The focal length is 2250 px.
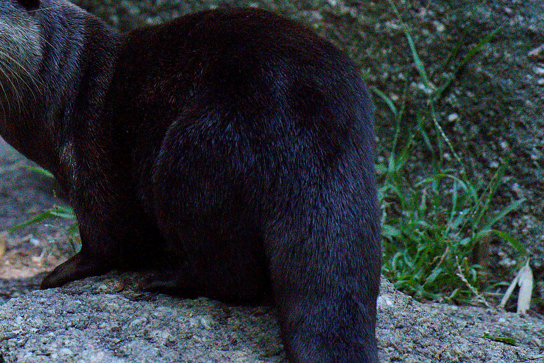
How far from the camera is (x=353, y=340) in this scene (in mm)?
4389

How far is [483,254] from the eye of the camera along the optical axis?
5.87m

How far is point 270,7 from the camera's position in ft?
21.6

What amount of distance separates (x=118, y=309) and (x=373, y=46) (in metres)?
1.53

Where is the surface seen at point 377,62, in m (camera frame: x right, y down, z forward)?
(0.30, -0.34, 6.33)

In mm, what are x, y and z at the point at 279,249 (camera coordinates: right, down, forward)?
(16, 139, 4620)

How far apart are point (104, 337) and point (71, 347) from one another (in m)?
0.13

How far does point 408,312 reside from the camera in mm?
5291

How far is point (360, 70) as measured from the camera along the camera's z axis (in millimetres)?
6378

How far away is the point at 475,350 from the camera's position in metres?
5.05

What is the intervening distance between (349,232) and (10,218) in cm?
266

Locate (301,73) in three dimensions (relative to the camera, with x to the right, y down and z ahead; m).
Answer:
(0.07, -0.24, 4.97)

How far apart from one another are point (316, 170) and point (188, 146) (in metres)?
0.32

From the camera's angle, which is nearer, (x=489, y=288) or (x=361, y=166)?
(x=361, y=166)

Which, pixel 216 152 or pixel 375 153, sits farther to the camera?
pixel 375 153

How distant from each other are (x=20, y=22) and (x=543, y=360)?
163 centimetres

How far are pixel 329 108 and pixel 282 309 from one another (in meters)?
0.55

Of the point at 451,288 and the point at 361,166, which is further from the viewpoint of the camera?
the point at 451,288

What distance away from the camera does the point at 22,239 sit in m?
6.76

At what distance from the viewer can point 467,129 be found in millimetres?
6078

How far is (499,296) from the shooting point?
5790 millimetres
